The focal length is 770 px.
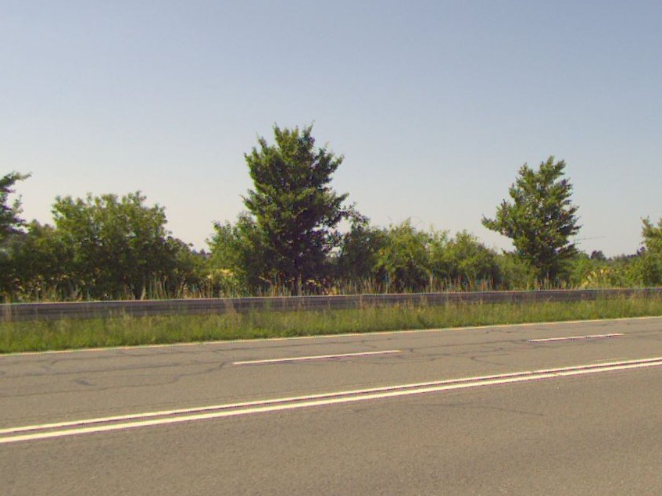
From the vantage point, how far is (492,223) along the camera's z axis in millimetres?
29745

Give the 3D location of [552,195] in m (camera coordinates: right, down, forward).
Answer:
(8.18, -1.84, 28.05)

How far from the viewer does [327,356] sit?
10.9 meters

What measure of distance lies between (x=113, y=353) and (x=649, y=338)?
886cm

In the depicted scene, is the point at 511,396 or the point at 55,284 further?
the point at 55,284

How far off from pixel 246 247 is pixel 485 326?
27.6 ft

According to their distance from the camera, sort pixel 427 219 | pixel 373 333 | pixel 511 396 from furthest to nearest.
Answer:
pixel 427 219
pixel 373 333
pixel 511 396

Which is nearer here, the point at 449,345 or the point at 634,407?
the point at 634,407

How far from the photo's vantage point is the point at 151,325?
14.7m

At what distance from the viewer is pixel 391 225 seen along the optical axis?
24.5 m

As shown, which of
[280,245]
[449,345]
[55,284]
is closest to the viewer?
[449,345]

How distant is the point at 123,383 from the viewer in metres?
8.50

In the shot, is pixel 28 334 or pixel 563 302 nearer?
pixel 28 334

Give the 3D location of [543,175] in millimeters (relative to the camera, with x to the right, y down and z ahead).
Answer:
(8037, -2634, 28778)

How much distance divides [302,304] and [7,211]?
27.2 feet

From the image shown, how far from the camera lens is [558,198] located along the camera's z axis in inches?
1119

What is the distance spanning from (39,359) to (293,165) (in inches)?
493

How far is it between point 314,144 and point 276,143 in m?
1.27

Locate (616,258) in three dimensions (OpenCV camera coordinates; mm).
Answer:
(11929, 406, 31732)

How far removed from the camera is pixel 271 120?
2339 cm

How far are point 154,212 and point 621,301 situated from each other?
44.3 ft

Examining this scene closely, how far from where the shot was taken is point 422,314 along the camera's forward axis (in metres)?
18.0

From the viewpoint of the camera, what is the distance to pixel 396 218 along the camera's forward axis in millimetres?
24772
